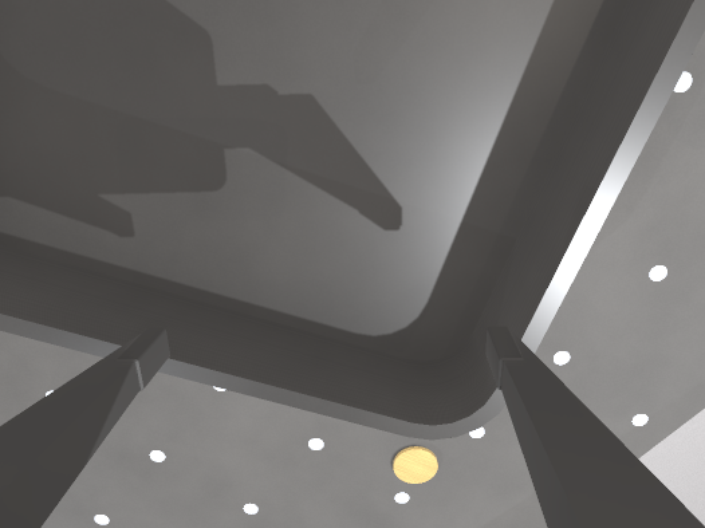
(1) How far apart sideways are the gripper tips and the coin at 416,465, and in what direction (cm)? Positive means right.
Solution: +3.2
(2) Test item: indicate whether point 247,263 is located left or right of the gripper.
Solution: left
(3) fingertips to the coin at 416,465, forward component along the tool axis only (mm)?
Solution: 53
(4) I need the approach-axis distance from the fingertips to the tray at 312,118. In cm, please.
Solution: 4.6
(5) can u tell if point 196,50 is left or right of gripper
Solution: left
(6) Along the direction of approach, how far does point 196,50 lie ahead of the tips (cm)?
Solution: 4.5
